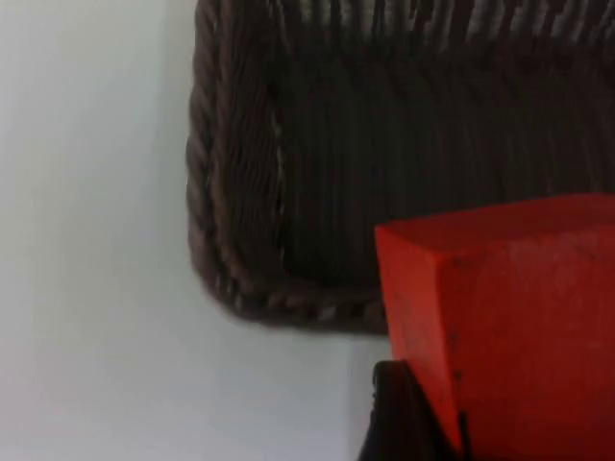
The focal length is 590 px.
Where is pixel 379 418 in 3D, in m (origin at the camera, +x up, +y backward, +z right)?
(-0.033, -0.109, 0.013)

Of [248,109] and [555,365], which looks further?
[248,109]

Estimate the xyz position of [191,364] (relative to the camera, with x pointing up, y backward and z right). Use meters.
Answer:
(-0.056, -0.266, -0.054)

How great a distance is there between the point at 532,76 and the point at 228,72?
177mm

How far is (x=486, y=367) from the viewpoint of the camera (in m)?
0.084

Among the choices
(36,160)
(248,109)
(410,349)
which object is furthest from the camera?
(36,160)

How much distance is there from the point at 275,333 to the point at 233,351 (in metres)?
0.021

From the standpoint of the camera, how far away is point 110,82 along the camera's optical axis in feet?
1.002

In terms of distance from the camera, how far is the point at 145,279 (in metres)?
0.276

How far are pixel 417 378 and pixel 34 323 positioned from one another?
0.687 ft

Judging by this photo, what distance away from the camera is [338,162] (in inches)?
11.35

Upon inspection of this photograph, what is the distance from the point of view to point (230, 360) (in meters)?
0.268

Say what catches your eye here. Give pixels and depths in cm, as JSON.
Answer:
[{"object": "red cube", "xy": [510, 317], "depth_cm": 8.4}]

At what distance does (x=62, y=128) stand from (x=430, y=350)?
25.7 cm

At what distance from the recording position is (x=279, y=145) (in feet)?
0.943

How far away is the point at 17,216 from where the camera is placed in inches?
10.93

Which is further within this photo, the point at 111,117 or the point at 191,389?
the point at 111,117

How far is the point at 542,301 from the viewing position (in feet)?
0.275
